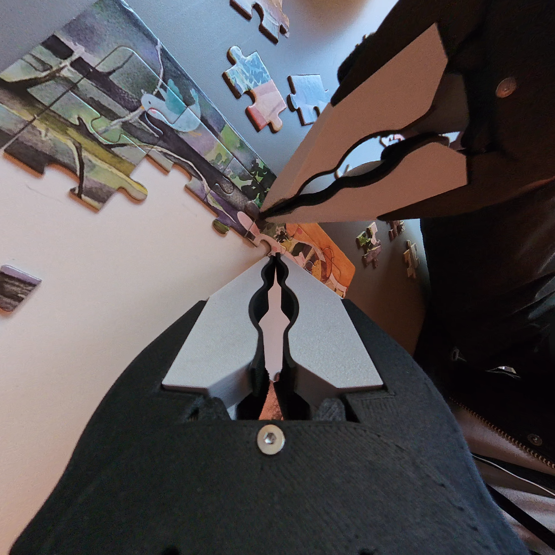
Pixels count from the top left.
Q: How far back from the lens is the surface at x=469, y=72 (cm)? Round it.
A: About 9 cm
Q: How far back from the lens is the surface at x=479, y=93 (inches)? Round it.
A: About 4 in
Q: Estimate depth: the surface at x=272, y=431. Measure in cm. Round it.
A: About 5 cm
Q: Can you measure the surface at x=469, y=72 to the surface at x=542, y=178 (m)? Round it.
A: About 0.06 m
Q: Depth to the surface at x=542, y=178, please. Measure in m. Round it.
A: About 0.10 m
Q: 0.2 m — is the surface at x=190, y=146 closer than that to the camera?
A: Yep
